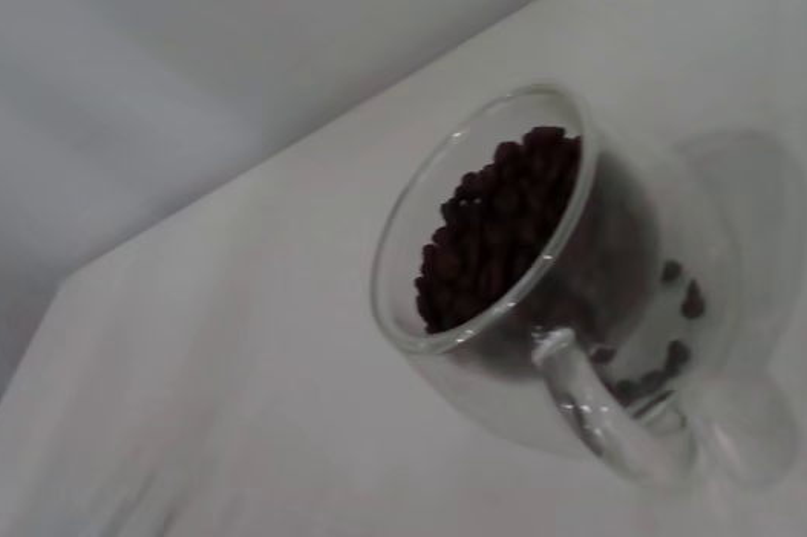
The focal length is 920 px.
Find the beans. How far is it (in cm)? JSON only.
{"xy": [496, 221], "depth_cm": 28.5}
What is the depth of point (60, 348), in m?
0.805
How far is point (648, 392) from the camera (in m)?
0.275
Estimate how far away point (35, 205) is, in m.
0.785
